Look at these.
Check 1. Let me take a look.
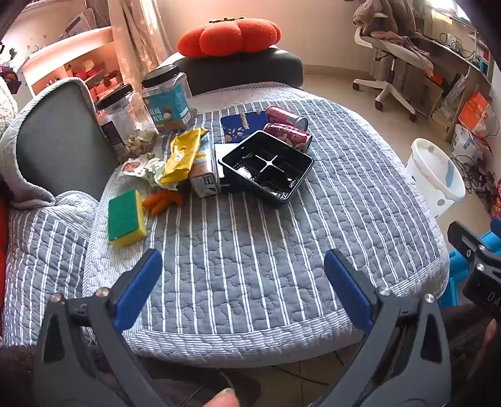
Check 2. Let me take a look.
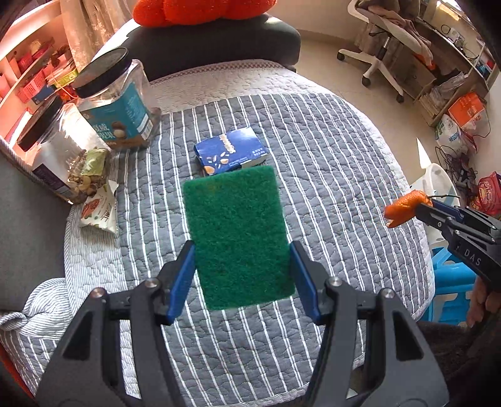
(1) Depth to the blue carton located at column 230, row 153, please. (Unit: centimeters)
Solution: approximately 26.3 centimetres
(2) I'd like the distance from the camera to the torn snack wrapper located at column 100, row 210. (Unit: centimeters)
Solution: approximately 23.2 centimetres
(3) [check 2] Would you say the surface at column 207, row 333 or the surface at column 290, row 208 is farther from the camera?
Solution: the surface at column 290, row 208
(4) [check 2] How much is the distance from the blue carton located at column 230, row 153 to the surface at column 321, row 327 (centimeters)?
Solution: approximately 27.2 centimetres
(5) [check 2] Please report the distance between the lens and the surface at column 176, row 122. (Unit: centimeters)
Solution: approximately 31.0 centimetres
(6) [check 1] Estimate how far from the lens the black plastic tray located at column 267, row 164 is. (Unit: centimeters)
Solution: approximately 28.9 centimetres
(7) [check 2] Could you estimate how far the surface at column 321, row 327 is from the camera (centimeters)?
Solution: approximately 19.6 centimetres
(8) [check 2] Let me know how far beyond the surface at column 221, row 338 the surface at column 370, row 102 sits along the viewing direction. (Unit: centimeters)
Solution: approximately 62.7 centimetres
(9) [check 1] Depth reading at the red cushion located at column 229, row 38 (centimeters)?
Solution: approximately 41.1 centimetres
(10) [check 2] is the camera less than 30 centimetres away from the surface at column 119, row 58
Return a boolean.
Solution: true
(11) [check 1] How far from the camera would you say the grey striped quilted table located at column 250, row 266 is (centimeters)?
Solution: approximately 23.5 centimetres
